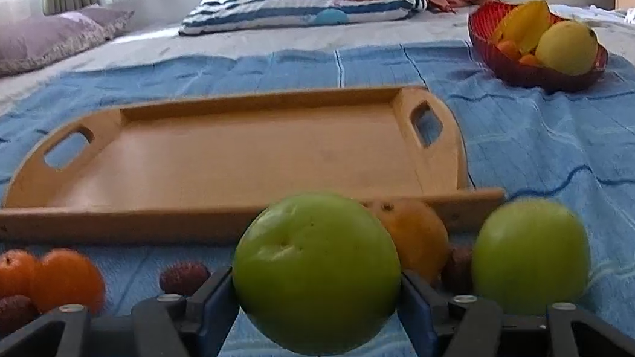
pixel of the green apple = 316,272
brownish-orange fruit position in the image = 416,236
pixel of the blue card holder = not visible
